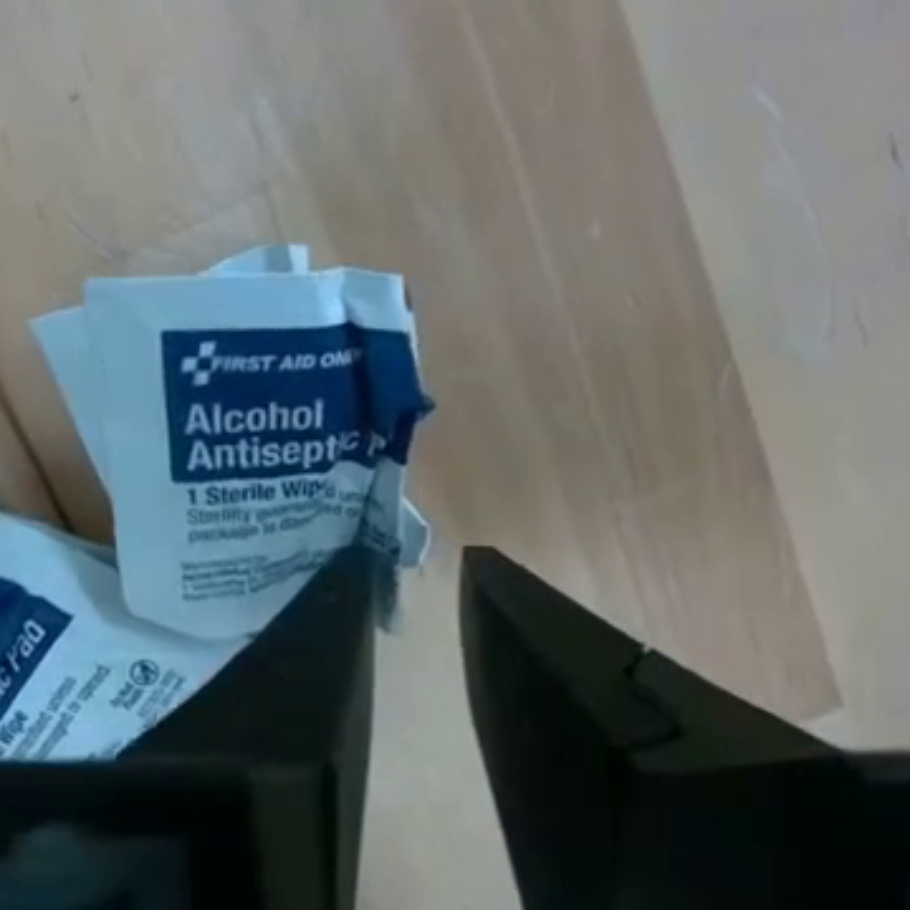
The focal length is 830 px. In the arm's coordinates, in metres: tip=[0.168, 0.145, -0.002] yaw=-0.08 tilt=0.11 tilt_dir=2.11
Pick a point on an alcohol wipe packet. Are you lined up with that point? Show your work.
Alcohol wipe packet: at (261, 430)
Going straight down, the gripper lands at: (435, 563)
Error right in the image ~ -0.021 m
Error up in the image ~ 0.023 m
Image right, in the arm's axes = (cos(yaw), sin(yaw)) = (cos(-0.08), sin(-0.08)) = (0.997, -0.080)
Image up, in the arm's axes = (-sin(yaw), cos(yaw)) = (0.080, 0.997)
Move = error right * image right + error up * image up = -0.021 * (0.997, -0.080) + 0.023 * (0.080, 0.997) = (-0.019, 0.025) m
Target = tip + move = (0.168, 0.145) + (-0.019, 0.025) = (0.149, 0.170) m
Length of the move = sqrt((-0.019)**2 + 0.025**2) = 0.031 m
Lined up (within 0.02 m)? 0.031 >= 0.02, so no
